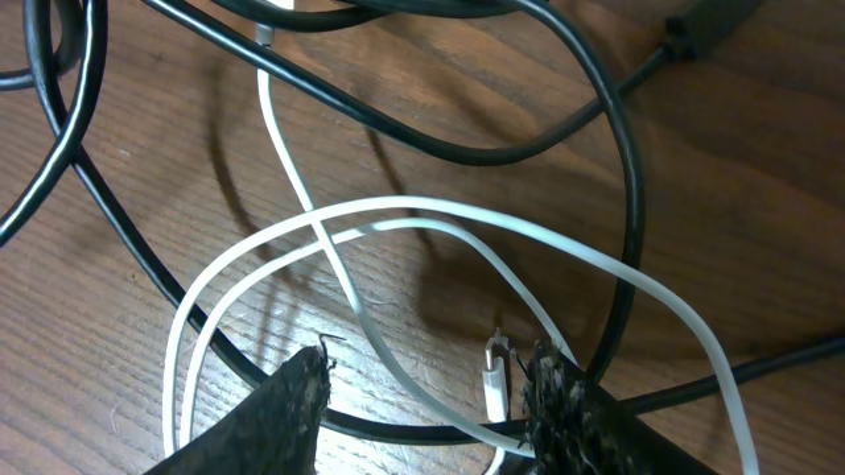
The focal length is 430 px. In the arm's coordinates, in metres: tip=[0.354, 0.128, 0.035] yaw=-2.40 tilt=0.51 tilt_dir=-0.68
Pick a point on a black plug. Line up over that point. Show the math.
Black plug: at (710, 19)
Where the gripper would land: (430, 353)
Gap right in the picture: about 0.087 m
Gap up in the picture: about 0.104 m
Picture right, in the arm's axes = (cos(yaw), sin(yaw)) = (cos(-2.40), sin(-2.40)) = (-0.737, -0.675)
Picture up, in the arm's axes = (-sin(yaw), cos(yaw)) = (0.675, -0.737)
Move = gap right * picture right + gap up * picture up = 0.087 * (-0.737, -0.675) + 0.104 * (0.675, -0.737) = (0.006, -0.135) m
Target = tip + move = (0.354, 0.128) + (0.006, -0.135) = (0.360, -0.007) m
Length of the move = sqrt(0.006^2 + (-0.135)^2) = 0.135 m
Lined up to begin with (within 0.02 m)? 0.135 >= 0.02, so no
